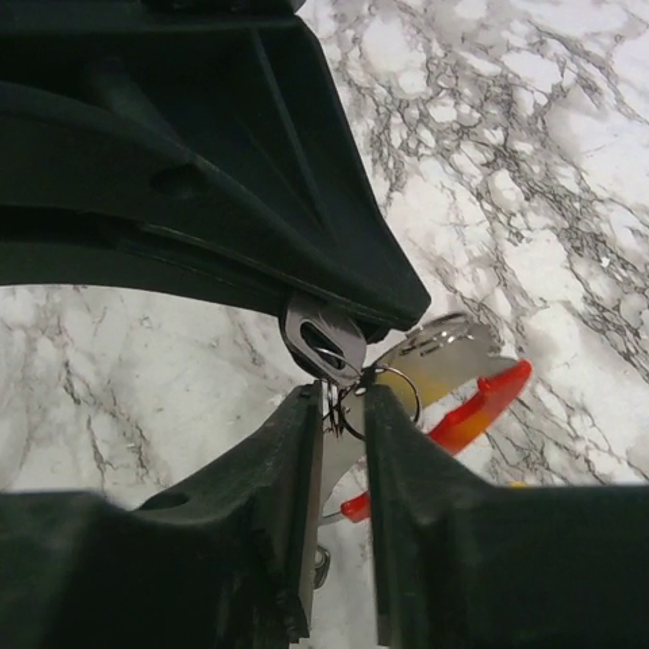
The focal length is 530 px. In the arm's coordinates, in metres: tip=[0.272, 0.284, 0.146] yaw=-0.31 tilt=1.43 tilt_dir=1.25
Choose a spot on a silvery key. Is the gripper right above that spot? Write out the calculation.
Silvery key: at (323, 342)
Where the gripper would land: (344, 397)
Offset right in the picture: about -0.004 m
Offset up in the picture: about 0.001 m
Picture right, in the arm's axes = (cos(yaw), sin(yaw)) = (cos(-0.31), sin(-0.31)) = (0.952, -0.305)
Picture up, in the arm's axes = (-sin(yaw), cos(yaw)) = (0.305, 0.952)
Move = offset right * picture right + offset up * picture up = -0.004 * (0.952, -0.305) + 0.001 * (0.305, 0.952) = (-0.004, 0.002) m
Target = tip + move = (0.272, 0.284) + (-0.004, 0.002) = (0.268, 0.286) m
Distance to move = sqrt((-0.004)^2 + 0.002^2) = 0.004 m
Lined up (within 0.02 m)? 0.004 < 0.02, so yes
